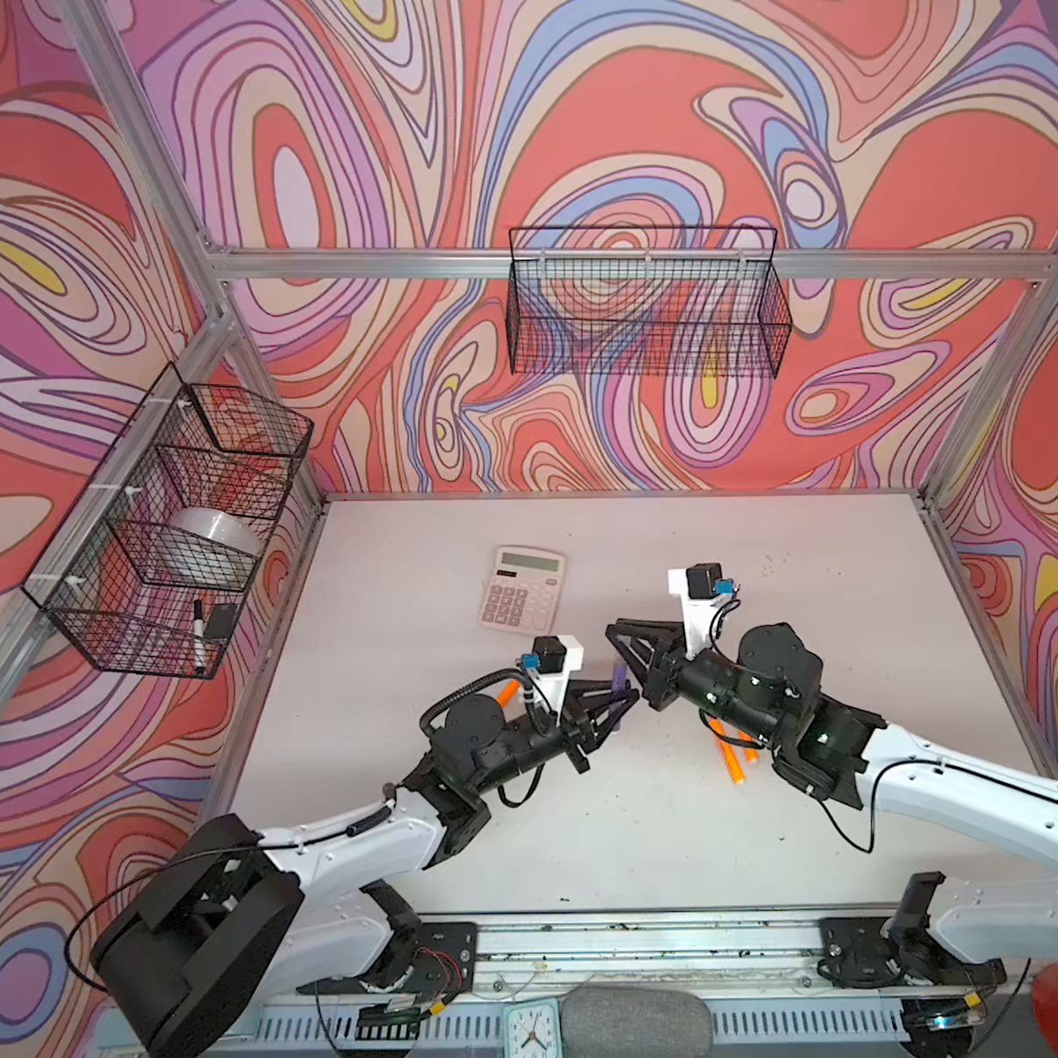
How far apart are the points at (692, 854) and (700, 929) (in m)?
0.083
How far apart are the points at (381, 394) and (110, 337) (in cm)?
40.9
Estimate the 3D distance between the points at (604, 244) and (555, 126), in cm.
16.1
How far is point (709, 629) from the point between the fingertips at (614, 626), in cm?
11.2
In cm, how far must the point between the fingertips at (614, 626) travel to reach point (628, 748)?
27.9
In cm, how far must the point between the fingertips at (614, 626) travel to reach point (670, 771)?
29.4
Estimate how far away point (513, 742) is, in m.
0.677
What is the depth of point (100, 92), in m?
0.739
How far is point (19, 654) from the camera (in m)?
0.596
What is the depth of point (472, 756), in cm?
61.8
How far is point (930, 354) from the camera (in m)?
1.081
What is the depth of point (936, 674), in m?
0.996
